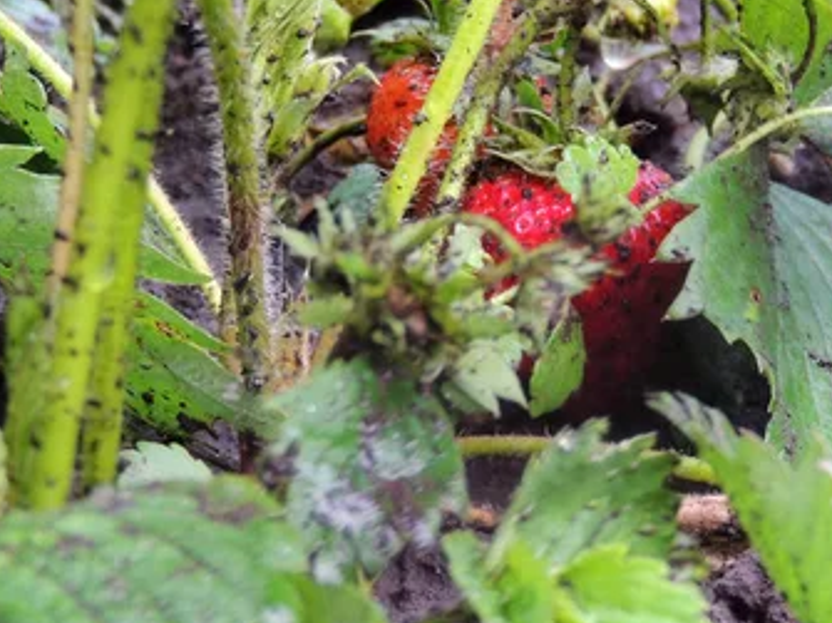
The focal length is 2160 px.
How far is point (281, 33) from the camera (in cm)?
29.4
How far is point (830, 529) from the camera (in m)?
0.216
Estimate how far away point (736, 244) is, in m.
0.300
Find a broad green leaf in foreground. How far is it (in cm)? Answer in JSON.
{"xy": [815, 323], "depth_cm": 30.1}
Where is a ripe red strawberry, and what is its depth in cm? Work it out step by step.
Pixel: (614, 291)
Opposite edges: (517, 170), (639, 398)
Apparent size = sqrt((639 - 517)**2 + (398 - 170)**2) = 259 px
True size ~ 3.8 cm
Depth = focal length * true size / apparent size = 2160 * 3.8 / 259 = 31.7 cm
